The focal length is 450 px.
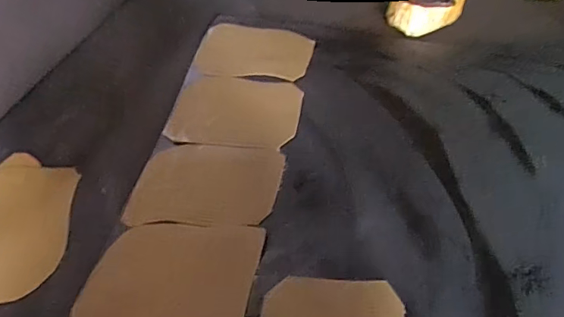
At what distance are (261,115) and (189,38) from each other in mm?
331

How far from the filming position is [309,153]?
74.8 cm

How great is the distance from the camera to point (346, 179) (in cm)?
70.7

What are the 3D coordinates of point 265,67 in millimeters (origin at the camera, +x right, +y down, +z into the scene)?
(-33, -185, 911)

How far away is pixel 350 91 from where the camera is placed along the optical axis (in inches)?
33.55

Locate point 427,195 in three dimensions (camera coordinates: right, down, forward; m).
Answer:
(0.215, 0.054, 0.663)

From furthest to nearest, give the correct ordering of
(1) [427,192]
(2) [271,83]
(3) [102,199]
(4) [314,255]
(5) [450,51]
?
(5) [450,51] > (2) [271,83] > (3) [102,199] > (1) [427,192] > (4) [314,255]

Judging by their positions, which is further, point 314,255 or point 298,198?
point 298,198

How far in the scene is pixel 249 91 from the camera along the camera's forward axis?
2.805ft

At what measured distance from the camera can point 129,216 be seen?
27.22 inches

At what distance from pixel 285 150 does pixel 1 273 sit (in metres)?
0.46

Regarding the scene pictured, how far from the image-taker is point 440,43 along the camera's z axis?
3.386ft

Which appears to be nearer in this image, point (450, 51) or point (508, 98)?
point (508, 98)

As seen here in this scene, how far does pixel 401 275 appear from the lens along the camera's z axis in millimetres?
573

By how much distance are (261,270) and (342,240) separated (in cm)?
11.6

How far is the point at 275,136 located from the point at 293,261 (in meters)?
0.27

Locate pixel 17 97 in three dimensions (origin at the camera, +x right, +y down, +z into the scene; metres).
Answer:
(-0.500, -0.115, 0.851)

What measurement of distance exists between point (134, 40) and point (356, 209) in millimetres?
611

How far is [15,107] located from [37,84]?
0.06 metres

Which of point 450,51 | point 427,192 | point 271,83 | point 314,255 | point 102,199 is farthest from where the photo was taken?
point 450,51

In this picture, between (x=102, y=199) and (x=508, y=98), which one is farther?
(x=508, y=98)

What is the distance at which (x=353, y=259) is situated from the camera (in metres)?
0.59

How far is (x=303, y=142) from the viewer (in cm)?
76.7
